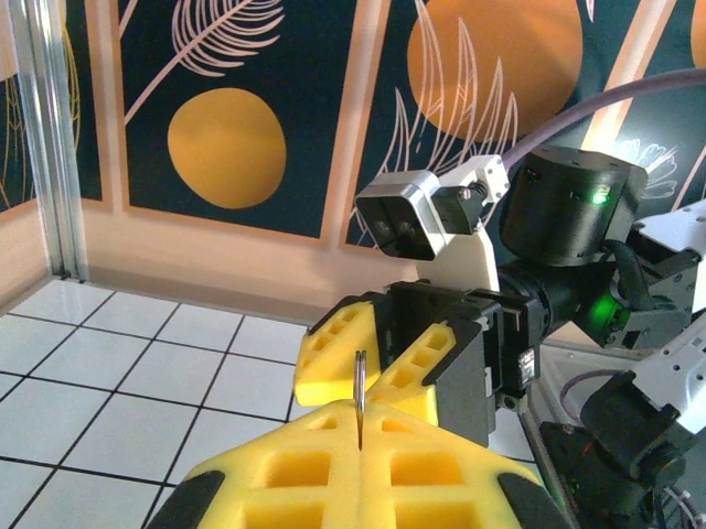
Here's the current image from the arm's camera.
1. Give me the range from the camera to pixel (355, 319). (Unit: meters) Round it.
0.23
2. Does pixel (435, 442) appear closer to the camera than pixel (167, 30) in this picture? Answer yes or no.
yes
3. What's the camera depth reading for pixel (504, 420), in meters? Round it.
0.57
